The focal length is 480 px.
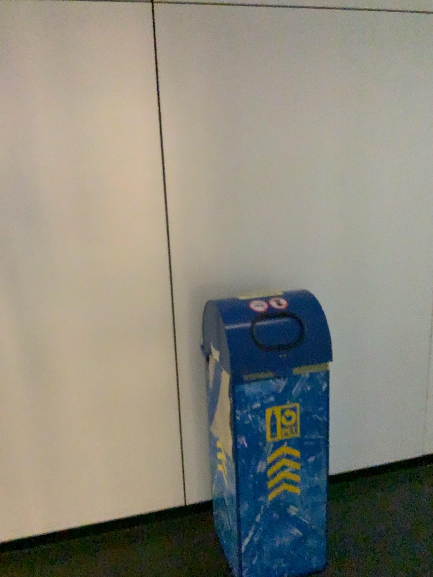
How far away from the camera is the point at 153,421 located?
2.09m

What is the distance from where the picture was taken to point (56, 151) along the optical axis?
5.77 feet

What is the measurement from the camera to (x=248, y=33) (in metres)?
1.83

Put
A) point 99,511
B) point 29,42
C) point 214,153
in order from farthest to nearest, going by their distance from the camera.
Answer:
point 99,511 > point 214,153 > point 29,42

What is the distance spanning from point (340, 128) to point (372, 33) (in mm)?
385

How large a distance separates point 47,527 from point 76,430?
0.46m

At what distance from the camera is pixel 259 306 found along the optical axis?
169cm

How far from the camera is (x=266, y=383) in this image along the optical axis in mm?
1642

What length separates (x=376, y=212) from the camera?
2.13 metres

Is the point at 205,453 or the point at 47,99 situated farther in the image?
the point at 205,453

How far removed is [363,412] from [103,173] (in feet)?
5.36

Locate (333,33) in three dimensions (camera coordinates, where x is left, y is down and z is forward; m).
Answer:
(-0.47, -0.98, 1.91)

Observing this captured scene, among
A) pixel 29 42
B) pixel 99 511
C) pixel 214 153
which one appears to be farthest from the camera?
pixel 99 511

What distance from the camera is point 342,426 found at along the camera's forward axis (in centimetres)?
235

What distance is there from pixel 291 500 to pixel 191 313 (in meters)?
0.81

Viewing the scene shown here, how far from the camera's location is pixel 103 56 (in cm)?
173

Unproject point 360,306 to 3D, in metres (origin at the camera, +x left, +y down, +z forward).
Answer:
(-0.67, 0.11, 2.22)

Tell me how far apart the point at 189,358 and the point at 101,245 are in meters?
0.61

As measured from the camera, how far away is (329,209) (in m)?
2.07

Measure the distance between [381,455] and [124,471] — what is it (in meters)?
1.28

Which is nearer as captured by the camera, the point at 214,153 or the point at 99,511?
the point at 214,153

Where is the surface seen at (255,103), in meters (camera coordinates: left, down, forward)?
(-0.15, -0.70, 1.90)

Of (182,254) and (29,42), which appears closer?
(29,42)
